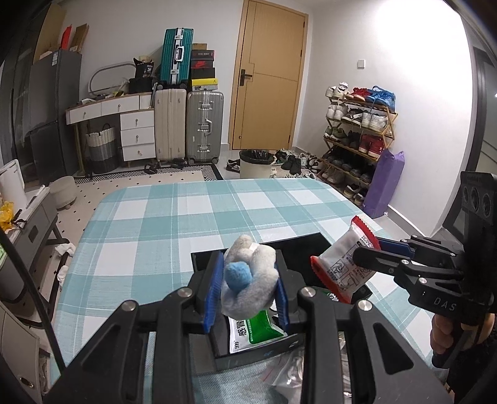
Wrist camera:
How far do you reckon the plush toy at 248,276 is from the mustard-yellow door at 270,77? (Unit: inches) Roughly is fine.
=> Around 100 inches, point to point.
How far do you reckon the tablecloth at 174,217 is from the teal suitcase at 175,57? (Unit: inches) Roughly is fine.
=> Around 66 inches, point to point.
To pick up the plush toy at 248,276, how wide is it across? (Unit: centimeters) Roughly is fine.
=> 3 centimeters or so.
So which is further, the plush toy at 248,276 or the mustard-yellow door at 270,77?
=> That would be the mustard-yellow door.
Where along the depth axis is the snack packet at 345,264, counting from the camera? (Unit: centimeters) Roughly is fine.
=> Looks like 15 centimeters.
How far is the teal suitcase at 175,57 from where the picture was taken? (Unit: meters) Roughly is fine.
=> Approximately 1.23 meters.
